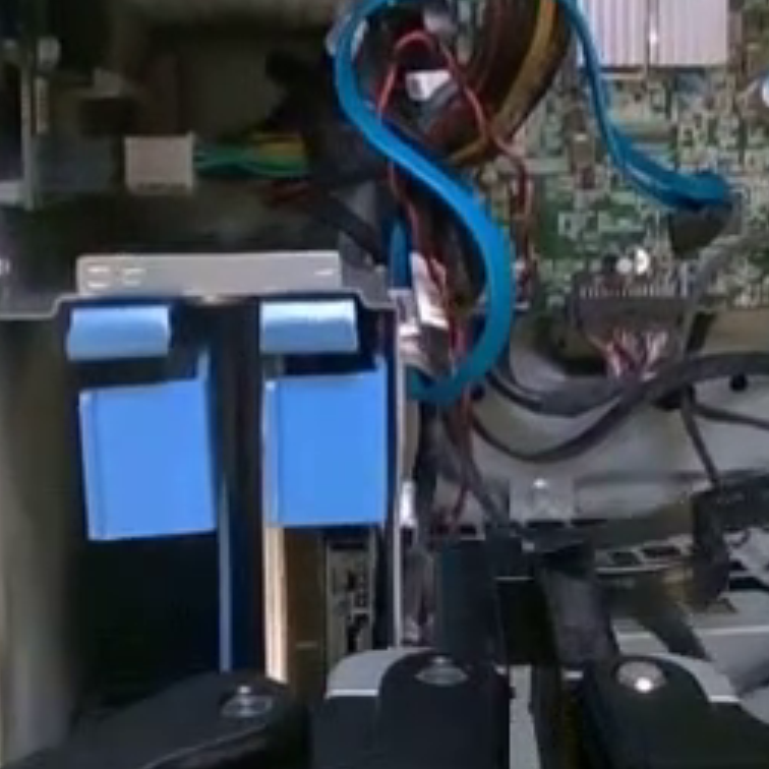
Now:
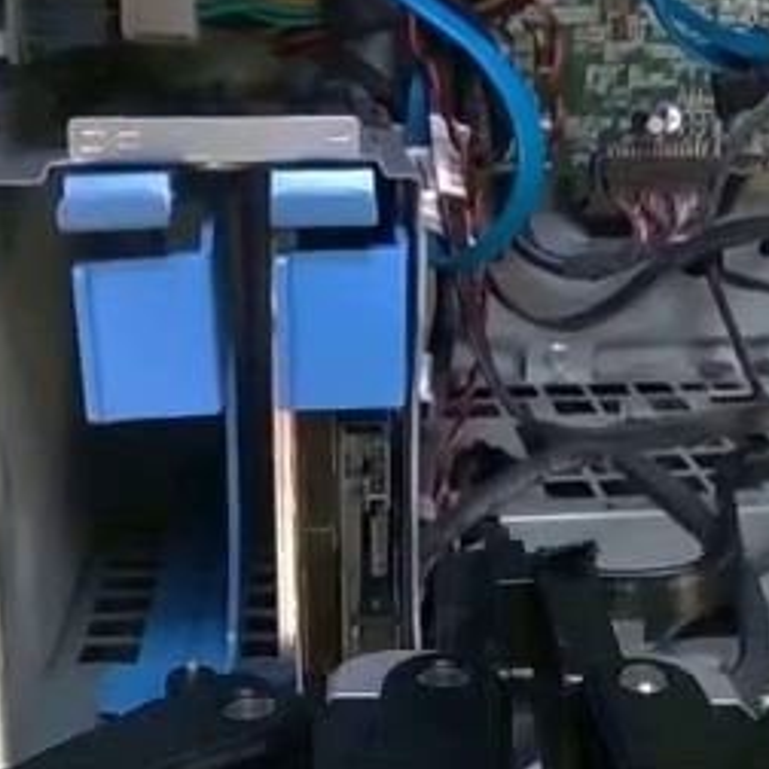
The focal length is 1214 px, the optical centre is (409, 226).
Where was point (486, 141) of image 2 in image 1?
[464, 280]
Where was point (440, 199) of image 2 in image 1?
[422, 333]
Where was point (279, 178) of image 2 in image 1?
[268, 309]
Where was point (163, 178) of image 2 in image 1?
[163, 311]
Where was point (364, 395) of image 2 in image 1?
[347, 513]
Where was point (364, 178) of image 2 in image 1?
[346, 308]
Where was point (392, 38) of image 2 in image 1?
[374, 187]
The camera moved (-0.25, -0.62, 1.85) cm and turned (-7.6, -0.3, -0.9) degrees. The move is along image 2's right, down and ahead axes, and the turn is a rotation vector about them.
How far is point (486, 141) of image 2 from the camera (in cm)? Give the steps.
Match in image 1: (464, 280)
Lens distortion: small
With the camera's turn undone = (464, 280) rotated by (7.6, 0.3, 0.9) degrees = (471, 120)
Parallax in y = 120 - 141 = -21 px
Pixels from centre = 120 - 226 = -106 px
Depth = (focal length * move down - pixels from centre * move ahead) / parallax = (1214 * (-0.62) - (-106) * 1.85) / (-21) = (-752.68 - (-196.1)) / (-21) = -556.58 / (-21) = 26.5 cm
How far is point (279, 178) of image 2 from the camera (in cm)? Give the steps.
Match in image 1: (268, 309)
Lens distortion: small
With the camera's turn undone = (268, 309) rotated by (7.6, 0.3, 0.9) degrees = (274, 146)
Parallax in y = 146 - 178 = -32 px
Pixels from centre = 146 - 226 = -80 px
Depth = (focal length * move down - pixels from centre * move ahead) / parallax = (1214 * (-0.62) - (-80) * 1.85) / (-32) = (-752.68 - (-148)) / (-32) = -604.68 / (-32) = 18.9 cm
